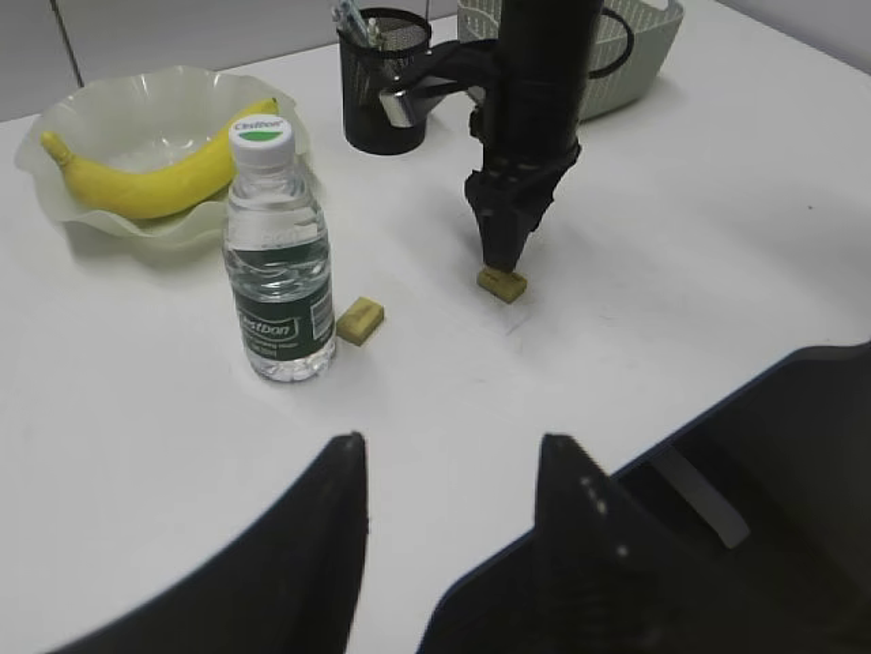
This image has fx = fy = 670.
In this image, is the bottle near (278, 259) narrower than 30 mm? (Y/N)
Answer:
N
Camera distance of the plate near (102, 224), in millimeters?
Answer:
The depth is 480 mm.
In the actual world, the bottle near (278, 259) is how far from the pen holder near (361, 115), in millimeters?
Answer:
That's roughly 275 mm.
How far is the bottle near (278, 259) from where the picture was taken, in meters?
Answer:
Approximately 0.359 m.
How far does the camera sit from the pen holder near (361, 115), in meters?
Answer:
The pen holder near (361, 115) sits about 0.594 m away.
